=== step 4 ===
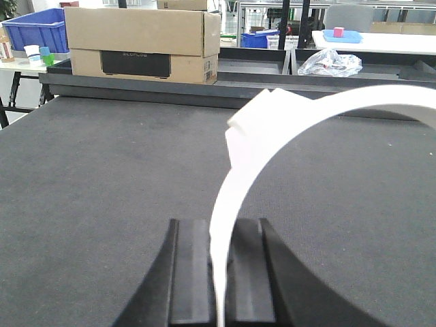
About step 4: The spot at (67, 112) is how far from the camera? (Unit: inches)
43.3 inches.
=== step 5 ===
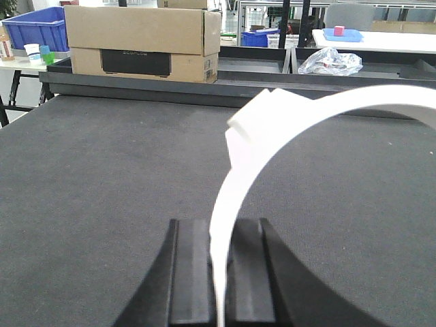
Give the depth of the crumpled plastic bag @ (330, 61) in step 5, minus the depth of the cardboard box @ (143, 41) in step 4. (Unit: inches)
28.1 inches.
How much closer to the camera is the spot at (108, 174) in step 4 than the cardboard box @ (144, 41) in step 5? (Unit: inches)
13.2 inches.
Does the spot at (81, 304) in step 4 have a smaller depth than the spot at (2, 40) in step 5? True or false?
True.
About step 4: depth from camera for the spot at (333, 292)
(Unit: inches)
3.1 inches.
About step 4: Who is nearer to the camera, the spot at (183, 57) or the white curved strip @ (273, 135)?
The white curved strip @ (273, 135).
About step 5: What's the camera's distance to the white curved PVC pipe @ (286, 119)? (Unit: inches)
4.5 inches.
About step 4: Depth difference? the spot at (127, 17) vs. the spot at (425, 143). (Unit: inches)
7.1 inches.
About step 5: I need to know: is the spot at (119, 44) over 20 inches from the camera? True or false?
True.
